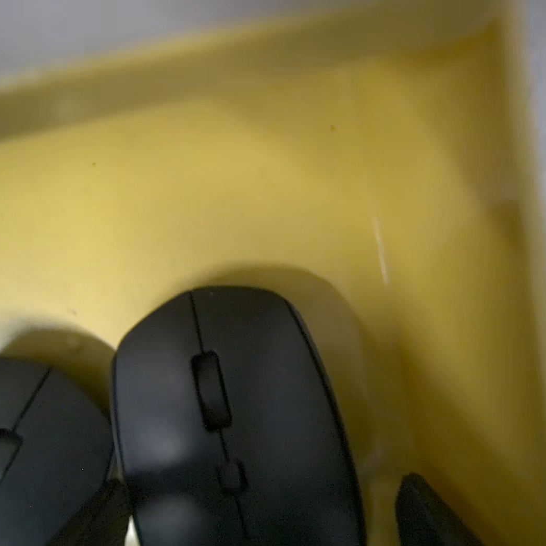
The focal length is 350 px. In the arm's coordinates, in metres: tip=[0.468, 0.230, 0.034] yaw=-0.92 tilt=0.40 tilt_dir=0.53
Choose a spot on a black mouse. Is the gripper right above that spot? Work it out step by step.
Black mouse: pixel (234, 454)
Where the gripper would land: (257, 504)
Offset right in the image ≈ -0.006 m
Offset up in the image ≈ 0.018 m
Image right, in the arm's axes = (cos(yaw), sin(yaw)) = (cos(-0.92), sin(-0.92)) = (0.606, -0.796)
Image up, in the arm's axes = (-sin(yaw), cos(yaw)) = (0.796, 0.606)
Move = offset right · image right + offset up · image up = -0.006 · (0.606, -0.796) + 0.018 · (0.796, 0.606) = (0.011, 0.016) m
Target = tip + move = (0.468, 0.230) + (0.011, 0.016) = (0.479, 0.246) m
Distance to move = √(0.011² + 0.016²) = 0.019 m
Lined up (within 0.02 m)? 0.019 < 0.02, so yes
